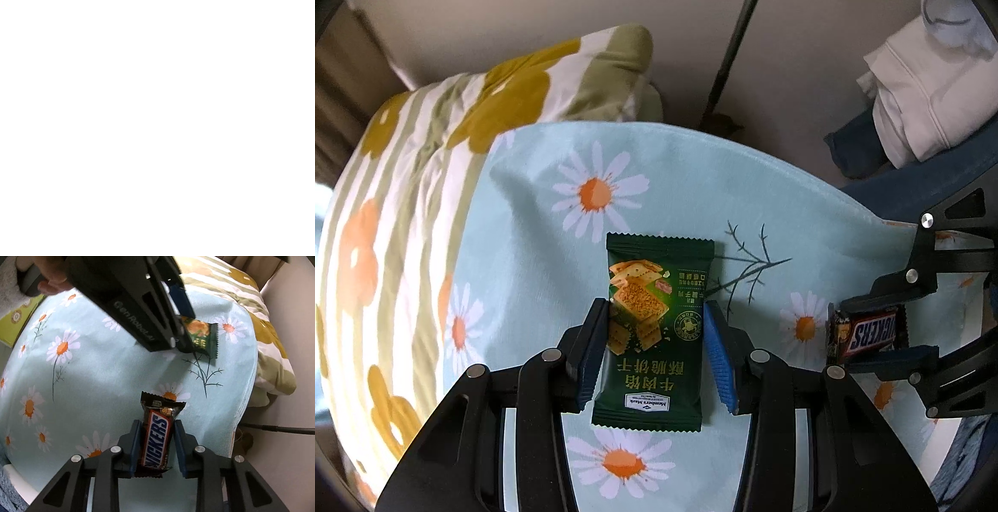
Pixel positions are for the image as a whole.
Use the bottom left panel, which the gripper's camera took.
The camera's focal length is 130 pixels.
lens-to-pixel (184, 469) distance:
65 mm.
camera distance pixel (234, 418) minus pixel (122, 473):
34 mm.
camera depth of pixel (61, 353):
157 mm.
